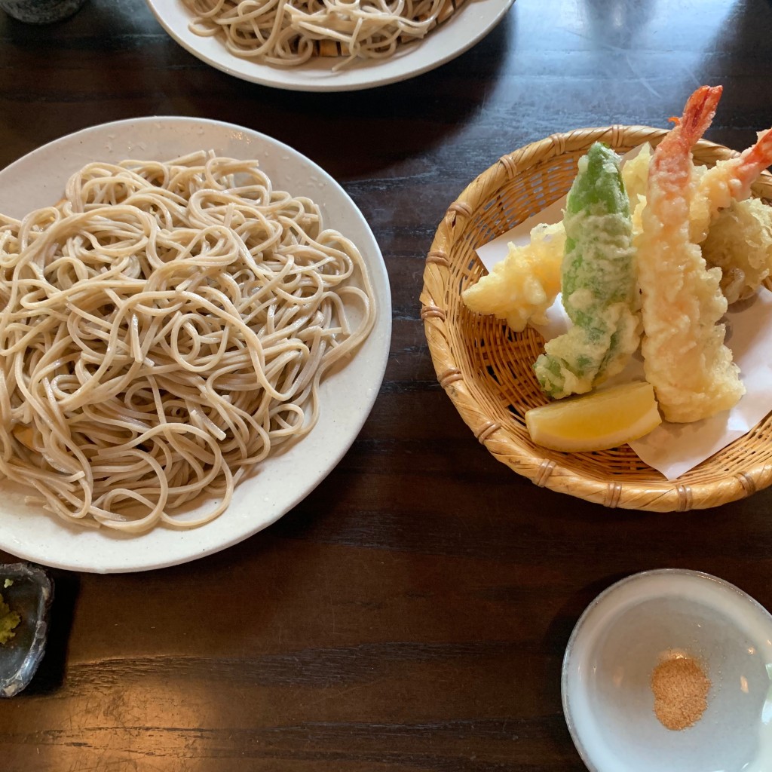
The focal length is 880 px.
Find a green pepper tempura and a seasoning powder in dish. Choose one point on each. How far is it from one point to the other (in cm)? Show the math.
Green pepper tempura: pixel (593, 281), depth ~ 40.0 cm
Seasoning powder in dish: pixel (679, 692), depth ~ 39.2 cm
Offset across the image ~ 18.7 cm
Depth offset = 40.0 - 39.2 = 0.8 cm
Total distance = sqrt(offset across the image**2 + depth offset**2) = sqrt(18.7**2 + 0.8**2) = 18.7 cm
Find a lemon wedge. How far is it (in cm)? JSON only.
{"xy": [596, 419], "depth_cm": 40.3}
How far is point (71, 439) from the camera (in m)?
0.441
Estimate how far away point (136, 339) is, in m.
0.436
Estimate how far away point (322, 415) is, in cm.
45.1
